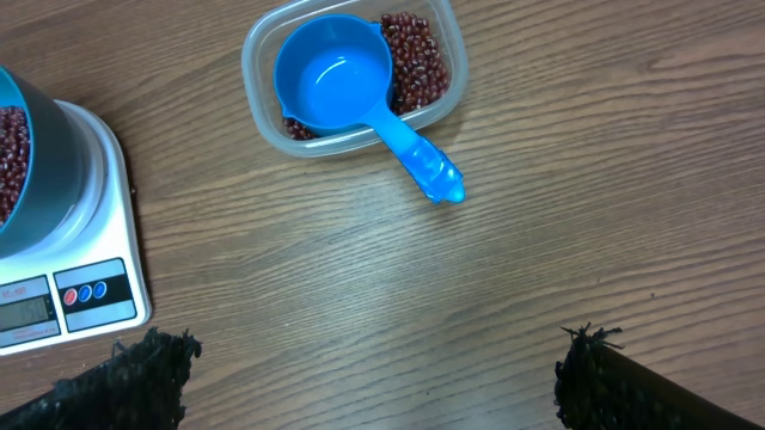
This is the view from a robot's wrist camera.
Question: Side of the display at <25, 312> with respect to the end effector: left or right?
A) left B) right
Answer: A

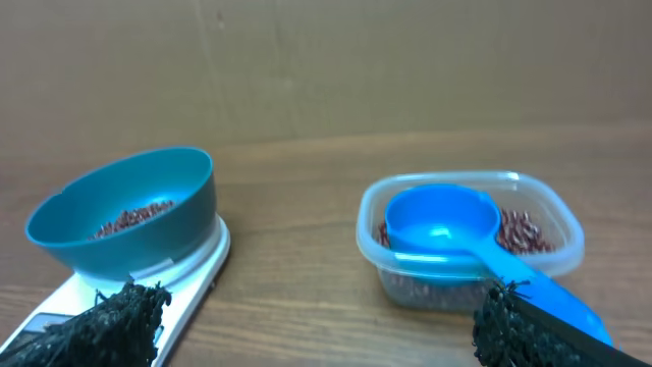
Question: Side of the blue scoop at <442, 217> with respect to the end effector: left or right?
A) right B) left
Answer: A

